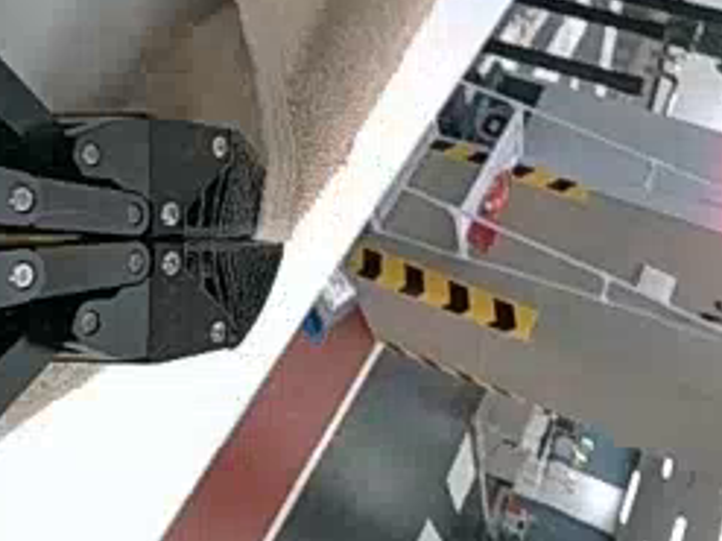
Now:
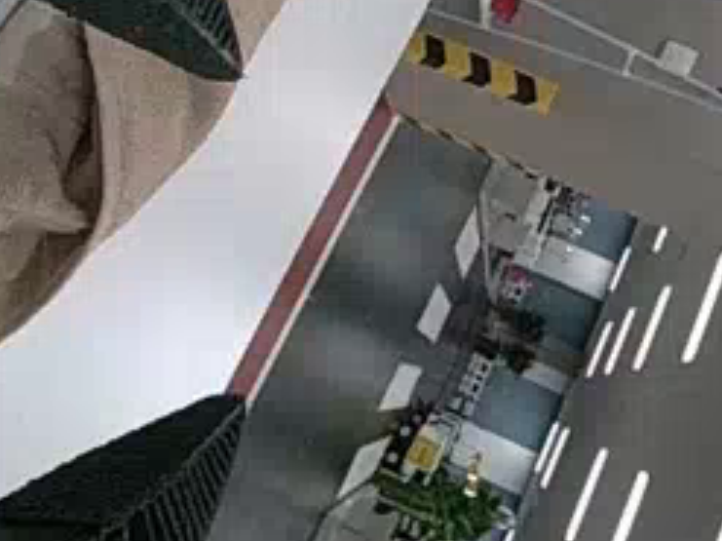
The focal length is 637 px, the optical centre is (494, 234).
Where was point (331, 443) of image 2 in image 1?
out of view
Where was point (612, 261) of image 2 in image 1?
[620, 489]
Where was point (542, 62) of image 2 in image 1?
[520, 290]
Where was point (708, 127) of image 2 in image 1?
[693, 351]
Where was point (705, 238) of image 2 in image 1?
[707, 470]
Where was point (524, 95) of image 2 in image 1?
[504, 322]
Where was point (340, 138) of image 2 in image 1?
[229, 403]
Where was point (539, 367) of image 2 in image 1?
out of view
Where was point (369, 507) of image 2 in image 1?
out of view
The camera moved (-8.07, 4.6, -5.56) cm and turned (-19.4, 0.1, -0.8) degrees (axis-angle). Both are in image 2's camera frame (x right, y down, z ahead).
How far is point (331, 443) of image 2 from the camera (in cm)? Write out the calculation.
Match in image 1: out of view, so can't triangulate
Depth ≈ 508.6 cm
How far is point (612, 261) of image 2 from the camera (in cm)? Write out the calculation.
Match in image 1: (620, 489)
Lens distortion: small
Without the rotation = (620, 489) rotated by (19.4, -0.1, 0.8) degrees = (608, 262)
Shift in x = 608 - 612 = -4 px, too small to triangulate
Depth ≈ 1438.8 cm
